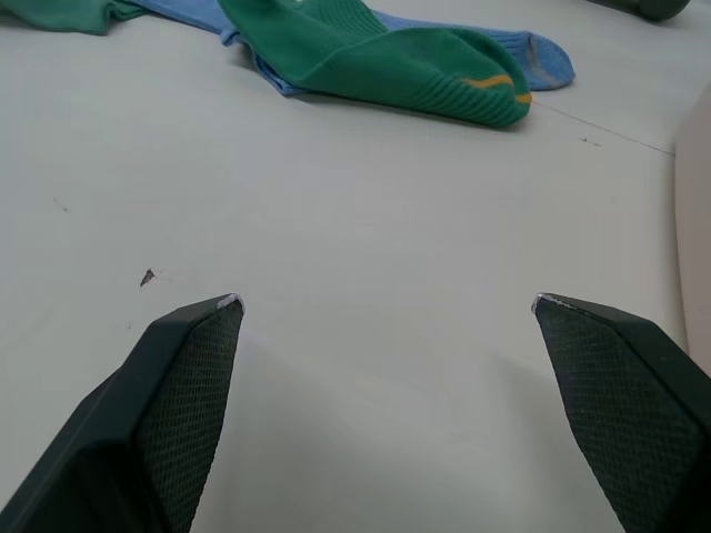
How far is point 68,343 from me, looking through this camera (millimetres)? 116
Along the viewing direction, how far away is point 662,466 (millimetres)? 62
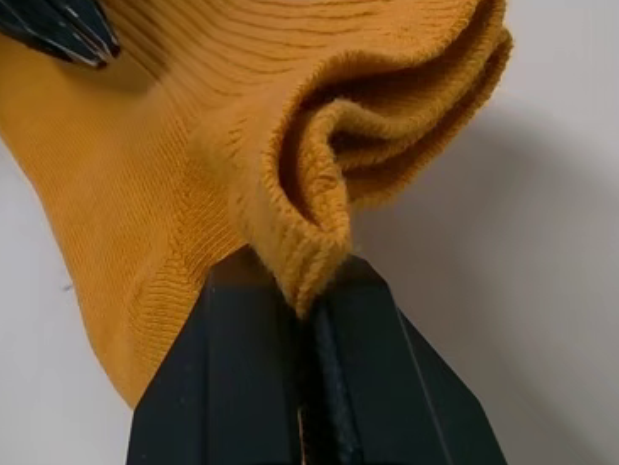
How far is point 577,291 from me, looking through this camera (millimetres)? 126
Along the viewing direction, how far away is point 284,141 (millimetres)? 82
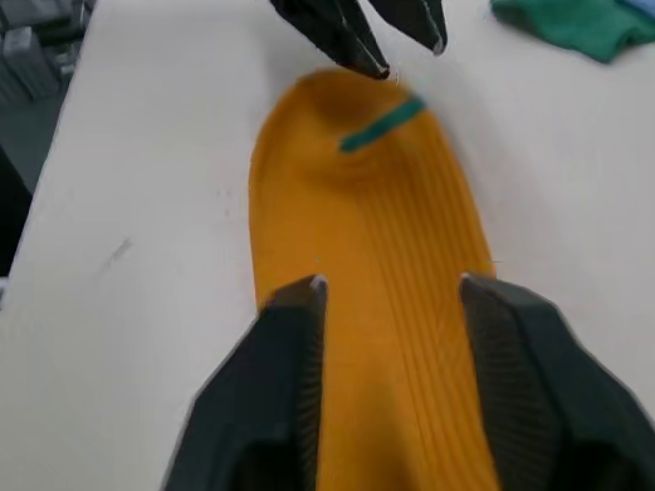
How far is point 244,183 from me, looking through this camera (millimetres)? 207
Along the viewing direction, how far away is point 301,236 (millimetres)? 179
